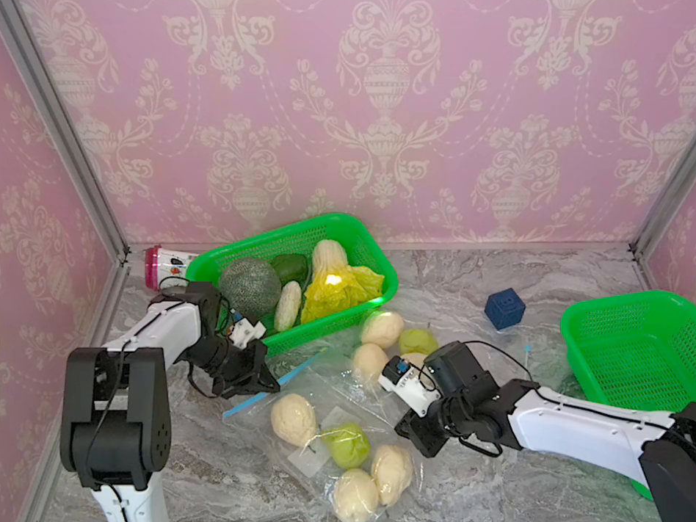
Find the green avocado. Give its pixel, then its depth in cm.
(296, 267), 111.6 cm
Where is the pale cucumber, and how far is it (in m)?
(288, 305), 1.072 m
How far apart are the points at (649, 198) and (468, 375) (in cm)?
71.7
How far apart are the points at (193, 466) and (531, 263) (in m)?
0.806
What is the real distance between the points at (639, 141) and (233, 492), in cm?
98.2
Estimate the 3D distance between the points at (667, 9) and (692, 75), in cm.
14.2
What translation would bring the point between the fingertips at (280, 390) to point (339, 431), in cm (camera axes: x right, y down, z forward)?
10.3, 5.3, -7.6
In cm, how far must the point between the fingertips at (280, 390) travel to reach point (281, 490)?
16.3
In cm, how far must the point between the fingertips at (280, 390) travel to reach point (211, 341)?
17.2
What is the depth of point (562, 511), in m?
0.862
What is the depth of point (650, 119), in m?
1.014
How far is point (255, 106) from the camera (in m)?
0.991
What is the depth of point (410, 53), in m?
0.913
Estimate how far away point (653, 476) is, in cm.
46.3
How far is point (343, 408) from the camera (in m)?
0.924
